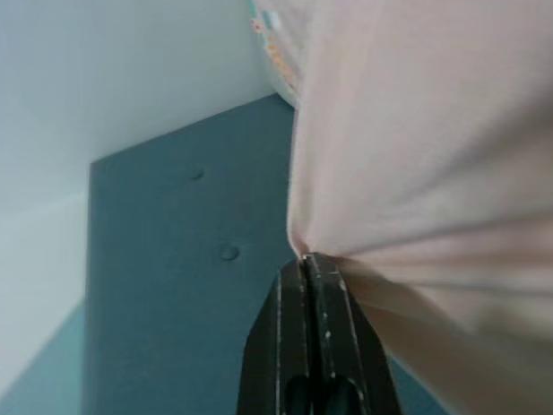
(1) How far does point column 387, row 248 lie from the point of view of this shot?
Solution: 3.7 in.
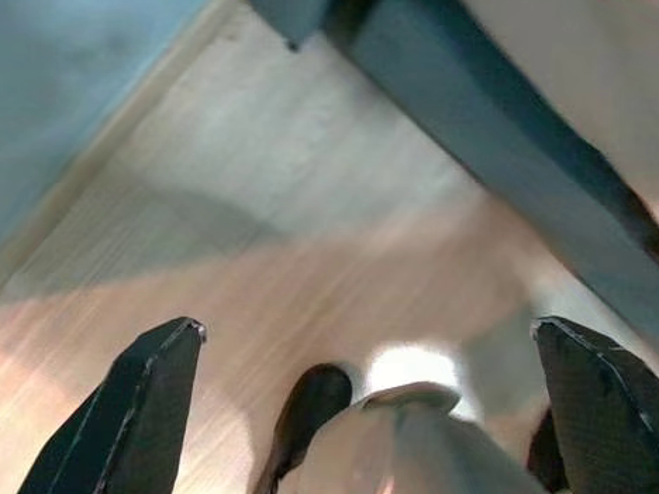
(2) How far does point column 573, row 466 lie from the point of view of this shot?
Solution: 3.7 in.
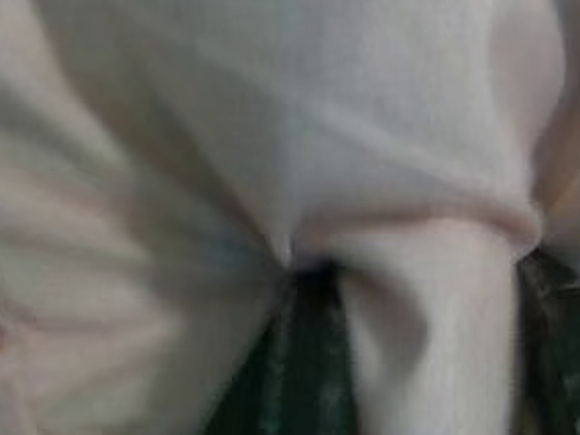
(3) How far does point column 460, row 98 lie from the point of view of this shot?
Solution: 3.2 in.
